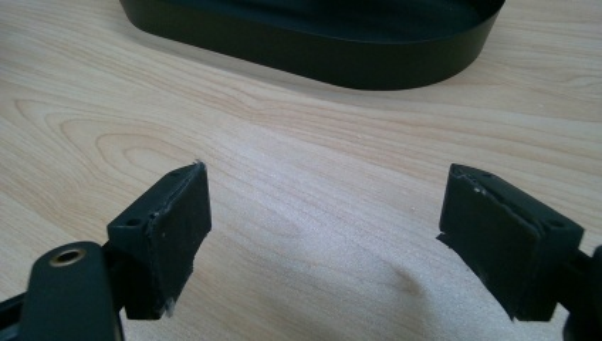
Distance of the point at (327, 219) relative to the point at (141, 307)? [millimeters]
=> 79 mm
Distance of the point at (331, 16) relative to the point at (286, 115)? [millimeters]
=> 107 mm
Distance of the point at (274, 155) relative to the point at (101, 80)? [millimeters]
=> 136 mm
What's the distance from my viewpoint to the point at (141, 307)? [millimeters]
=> 66 mm
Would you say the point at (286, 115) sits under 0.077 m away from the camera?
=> no
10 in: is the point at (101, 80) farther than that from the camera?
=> no
